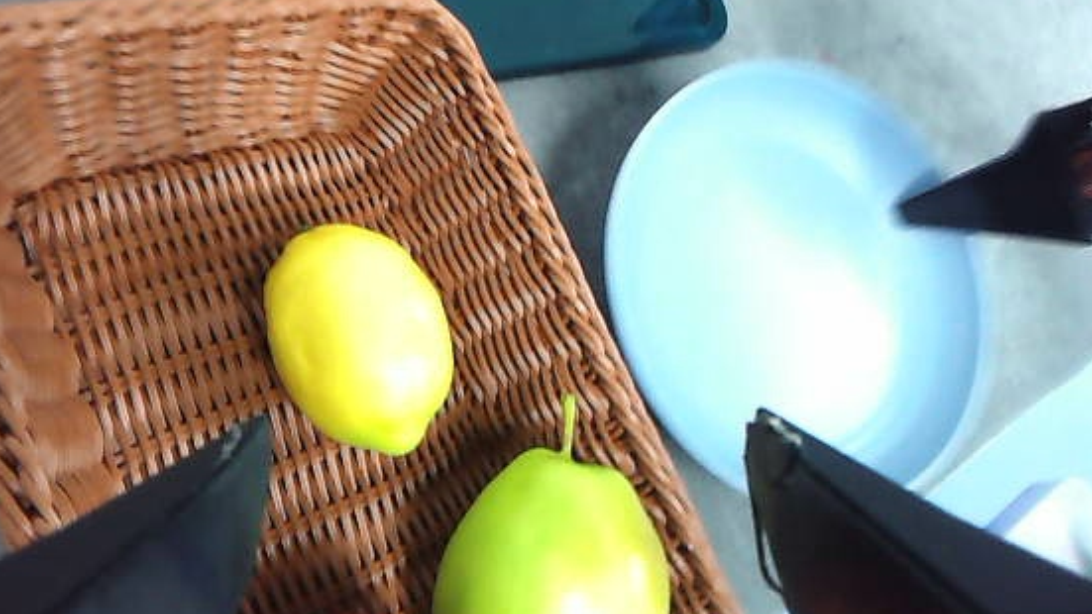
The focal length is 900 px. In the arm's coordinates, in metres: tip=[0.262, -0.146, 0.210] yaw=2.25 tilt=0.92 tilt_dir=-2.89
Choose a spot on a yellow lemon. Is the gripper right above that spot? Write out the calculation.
Yellow lemon: at (359, 337)
Spot straight below the gripper: (220, 584)
Gap right in the picture ≈ 0.020 m
Gap up in the picture ≈ 0.066 m
Picture right, in the arm's axes = (cos(yaw), sin(yaw)) = (cos(2.25), sin(2.25)) = (-0.628, 0.778)
Picture up, in the arm's axes = (-sin(yaw), cos(yaw)) = (-0.778, -0.628)
Move = gap right × picture right + gap up × picture up = 0.020 × (-0.628, 0.778) + 0.066 × (-0.778, -0.628) = (-0.064, -0.026) m
Goal = tip + move = (0.262, -0.146) + (-0.064, -0.026) = (0.198, -0.172) m
Distance to move = √((-0.064)² + (-0.026)²) = 0.069 m
Lined up (within 0.02 m)? 0.069 ≥ 0.02, so no
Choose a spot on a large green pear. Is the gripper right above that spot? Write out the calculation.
Large green pear: at (553, 589)
Spot straight below the gripper: (220, 584)
Gap right in the picture ≈ 0.081 m
Gap up in the picture ≈ -0.005 m
Picture right, in the arm's axes = (cos(yaw), sin(yaw)) = (cos(2.25), sin(2.25)) = (-0.628, 0.778)
Picture up, in the arm's axes = (-sin(yaw), cos(yaw)) = (-0.778, -0.628)
Move = gap right × picture right + gap up × picture up = 0.081 × (-0.628, 0.778) + (-0.005) × (-0.778, -0.628) = (-0.047, 0.066) m
Goal = tip + move = (0.262, -0.146) + (-0.047, 0.066) = (0.215, -0.080) m
Distance to move = √((-0.047)² + 0.066²) = 0.081 m
Lined up (within 0.02 m)? 0.081 ≥ 0.02, so no
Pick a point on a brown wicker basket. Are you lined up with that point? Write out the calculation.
Brown wicker basket: at (100, 103)
Spot straight below the gripper: (220, 584)
Gap right in the picture ≈ -0.065 m
Gap up in the picture ≈ 0.140 m
Picture right, in the arm's axes = (cos(yaw), sin(yaw)) = (cos(2.25), sin(2.25)) = (-0.628, 0.778)
Picture up, in the arm's axes = (-sin(yaw), cos(yaw)) = (-0.778, -0.628)
Move = gap right × picture right + gap up × picture up = -0.065 × (-0.628, 0.778) + 0.140 × (-0.778, -0.628) = (-0.068, -0.138) m
Goal = tip + move = (0.262, -0.146) + (-0.068, -0.138) = (0.194, -0.284) m
Distance to move = √((-0.068)² + (-0.138)²) = 0.154 m
Lined up (within 0.02 m)? 0.154 ≥ 0.02, so no
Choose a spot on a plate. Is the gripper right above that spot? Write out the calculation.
Plate: at (775, 280)
Spot straight below the gripper: (220, 584)
Gap right in the picture ≈ 0.264 m
Gap up in the picture ≈ 0.162 m
Picture right, in the arm's axes = (cos(yaw), sin(yaw)) = (cos(2.25), sin(2.25)) = (-0.628, 0.778)
Picture up, in the arm's axes = (-sin(yaw), cos(yaw)) = (-0.778, -0.628)
Move = gap right × picture right + gap up × picture up = 0.264 × (-0.628, 0.778) + 0.162 × (-0.778, -0.628) = (-0.292, 0.104) m
Goal = tip + move = (0.262, -0.146) + (-0.292, 0.104) = (-0.030, -0.042) m
Distance to move = √((-0.292)² + 0.104²) = 0.310 m
Lined up (within 0.02 m)? 0.310 ≥ 0.02, so no
